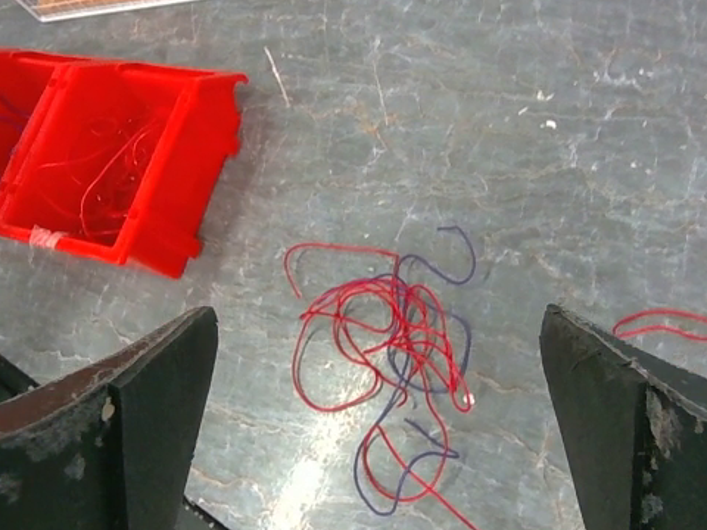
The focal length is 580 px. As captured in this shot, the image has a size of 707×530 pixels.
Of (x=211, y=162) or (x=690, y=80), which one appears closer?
(x=690, y=80)

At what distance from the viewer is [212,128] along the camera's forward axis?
0.440 meters

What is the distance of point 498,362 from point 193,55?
380 mm

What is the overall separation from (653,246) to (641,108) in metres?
0.103

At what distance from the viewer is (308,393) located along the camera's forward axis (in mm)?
397

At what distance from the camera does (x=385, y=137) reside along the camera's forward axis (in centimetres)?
44.0

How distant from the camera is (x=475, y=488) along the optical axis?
0.349 meters

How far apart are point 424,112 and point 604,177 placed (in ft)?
0.461

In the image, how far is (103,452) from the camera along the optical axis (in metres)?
0.093

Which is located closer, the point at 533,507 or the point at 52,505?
the point at 52,505

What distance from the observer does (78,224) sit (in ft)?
1.545

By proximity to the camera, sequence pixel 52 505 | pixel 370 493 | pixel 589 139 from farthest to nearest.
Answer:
1. pixel 589 139
2. pixel 370 493
3. pixel 52 505

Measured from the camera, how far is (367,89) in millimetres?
458

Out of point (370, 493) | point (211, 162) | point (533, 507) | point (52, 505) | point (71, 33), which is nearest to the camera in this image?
point (52, 505)

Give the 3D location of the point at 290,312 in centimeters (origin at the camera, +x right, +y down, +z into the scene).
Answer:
(-4.4, 3.4, 41.8)

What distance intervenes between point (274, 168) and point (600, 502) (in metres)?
0.387

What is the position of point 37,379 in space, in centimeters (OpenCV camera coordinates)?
(-24.7, 8.9, 46.4)

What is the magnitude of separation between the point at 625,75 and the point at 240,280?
319 millimetres

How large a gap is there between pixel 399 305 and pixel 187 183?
180 millimetres

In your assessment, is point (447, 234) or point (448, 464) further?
point (447, 234)

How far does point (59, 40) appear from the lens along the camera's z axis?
58.0cm

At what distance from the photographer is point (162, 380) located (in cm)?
11.7

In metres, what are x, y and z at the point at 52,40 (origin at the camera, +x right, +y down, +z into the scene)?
(-0.301, -0.225, 0.583)
